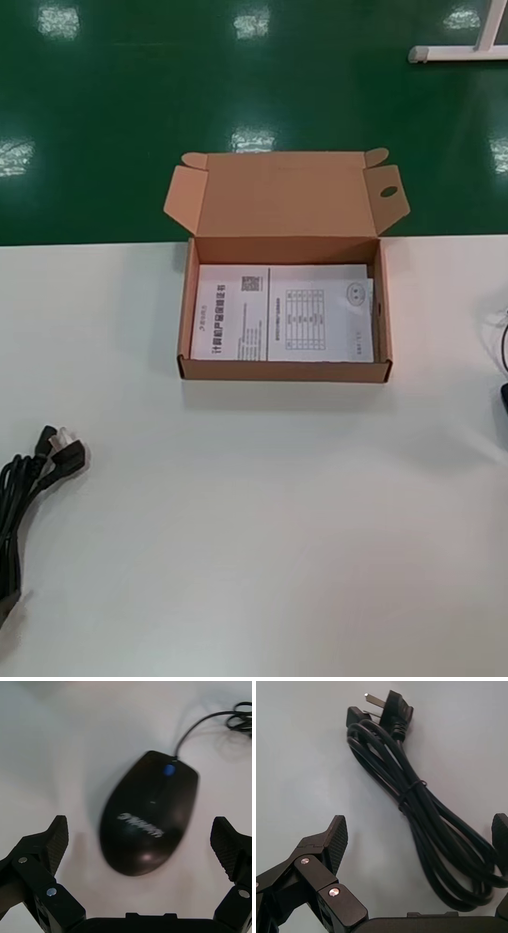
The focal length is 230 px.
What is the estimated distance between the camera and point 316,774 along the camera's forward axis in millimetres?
226

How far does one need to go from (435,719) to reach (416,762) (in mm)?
54

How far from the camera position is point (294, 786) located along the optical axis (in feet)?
0.741

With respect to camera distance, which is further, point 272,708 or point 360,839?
point 272,708

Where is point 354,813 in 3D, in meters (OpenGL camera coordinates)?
(-0.024, -0.005, -0.205)

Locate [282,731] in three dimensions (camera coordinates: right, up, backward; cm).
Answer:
(-10.5, 8.0, -25.3)

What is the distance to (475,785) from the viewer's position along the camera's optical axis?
19.5 centimetres

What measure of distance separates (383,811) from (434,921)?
136 millimetres

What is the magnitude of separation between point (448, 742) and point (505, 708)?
7.1 cm

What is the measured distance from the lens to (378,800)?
0.205 metres

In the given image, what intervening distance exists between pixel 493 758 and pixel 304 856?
179mm

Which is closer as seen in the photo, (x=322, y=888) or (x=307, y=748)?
(x=322, y=888)

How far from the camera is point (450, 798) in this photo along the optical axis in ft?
0.640

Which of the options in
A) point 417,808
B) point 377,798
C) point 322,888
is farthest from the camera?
point 377,798

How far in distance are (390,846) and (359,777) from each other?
0.237 feet

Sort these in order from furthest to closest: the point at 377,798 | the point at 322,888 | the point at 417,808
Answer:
1. the point at 377,798
2. the point at 417,808
3. the point at 322,888

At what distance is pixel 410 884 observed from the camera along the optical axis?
0.576 ft

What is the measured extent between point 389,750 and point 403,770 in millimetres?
20

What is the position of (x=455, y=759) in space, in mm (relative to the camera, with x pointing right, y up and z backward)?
(69, 44, -208)

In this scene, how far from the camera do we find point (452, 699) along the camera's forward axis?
0.234 metres

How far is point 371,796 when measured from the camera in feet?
0.681

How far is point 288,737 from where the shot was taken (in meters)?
0.249
